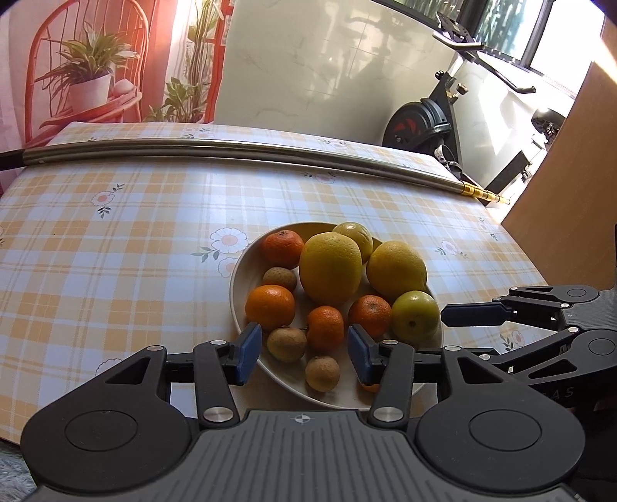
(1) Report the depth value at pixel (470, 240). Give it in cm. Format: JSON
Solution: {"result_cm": 42.8}
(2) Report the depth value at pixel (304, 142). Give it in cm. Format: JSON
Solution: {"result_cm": 52.3}
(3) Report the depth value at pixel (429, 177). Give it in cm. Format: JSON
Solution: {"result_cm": 50.7}
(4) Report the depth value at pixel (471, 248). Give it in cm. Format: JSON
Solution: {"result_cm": 41.0}
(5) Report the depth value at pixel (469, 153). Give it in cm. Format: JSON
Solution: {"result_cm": 122.3}
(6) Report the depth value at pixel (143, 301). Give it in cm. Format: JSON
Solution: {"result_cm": 21.7}
